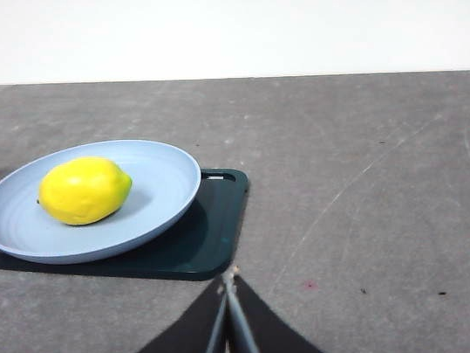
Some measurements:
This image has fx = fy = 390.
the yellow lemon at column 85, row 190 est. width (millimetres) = 75
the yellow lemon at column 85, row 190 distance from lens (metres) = 0.328
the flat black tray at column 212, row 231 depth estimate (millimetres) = 340
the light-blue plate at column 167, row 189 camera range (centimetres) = 38.7
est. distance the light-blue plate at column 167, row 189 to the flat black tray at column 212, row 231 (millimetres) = 76
